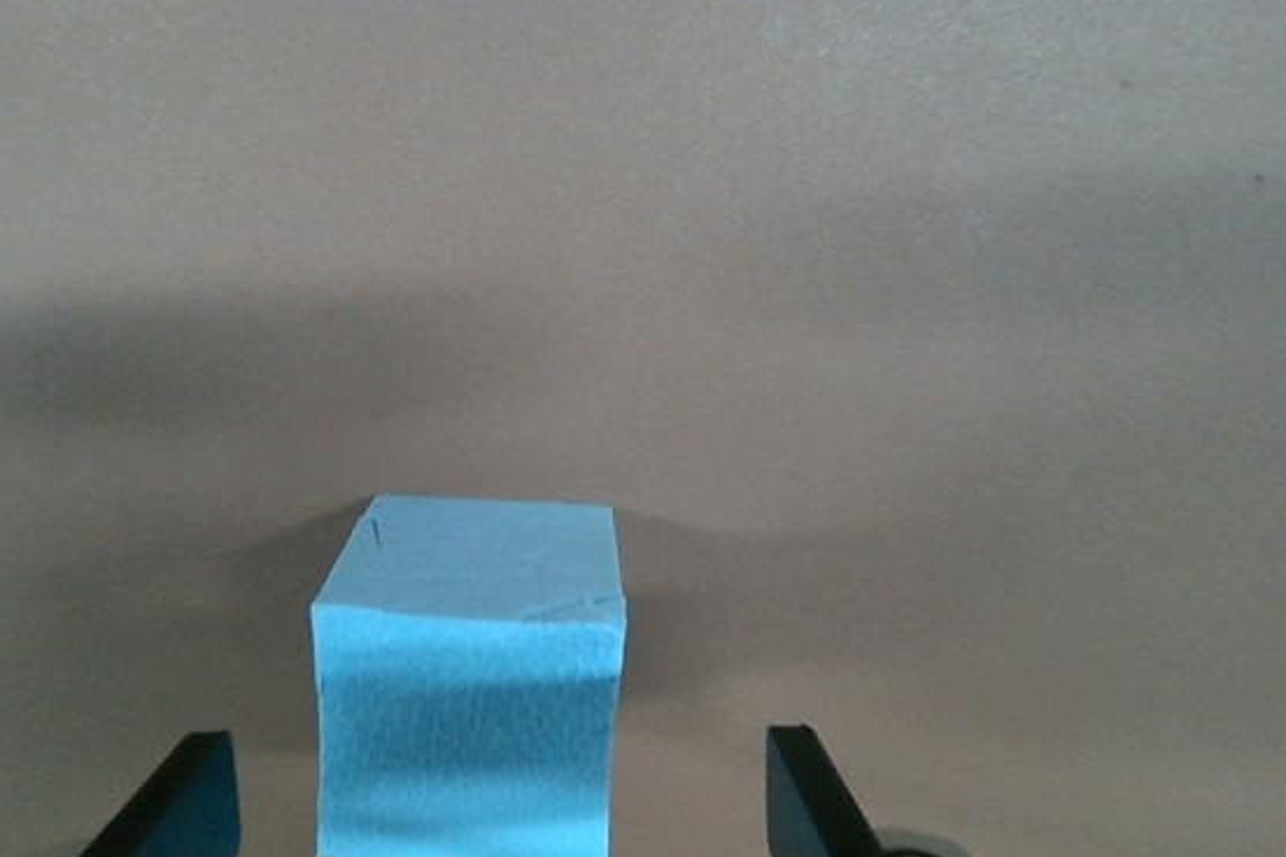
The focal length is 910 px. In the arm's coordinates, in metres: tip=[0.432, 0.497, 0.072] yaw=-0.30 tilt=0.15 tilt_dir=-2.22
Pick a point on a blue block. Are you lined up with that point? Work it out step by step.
Blue block: pixel (471, 697)
Where the gripper would land: (504, 738)
Gap right in the picture ≈ -0.006 m
Gap up in the picture ≈ 0.009 m
Picture right, in the arm's axes = (cos(yaw), sin(yaw)) = (cos(-0.30), sin(-0.30)) = (0.955, -0.296)
Picture up, in the arm's axes = (-sin(yaw), cos(yaw)) = (0.296, 0.955)
Move = gap right * picture right + gap up * picture up = -0.006 * (0.955, -0.296) + 0.009 * (0.296, 0.955) = (-0.003, 0.010) m
Goal = tip + move = (0.432, 0.497) + (-0.003, 0.010) = (0.429, 0.507) m
Length of the move = sqrt((-0.003)^2 + 0.010^2) = 0.010 m
Lined up (within 0.02 m)? 0.010 < 0.02, so yes
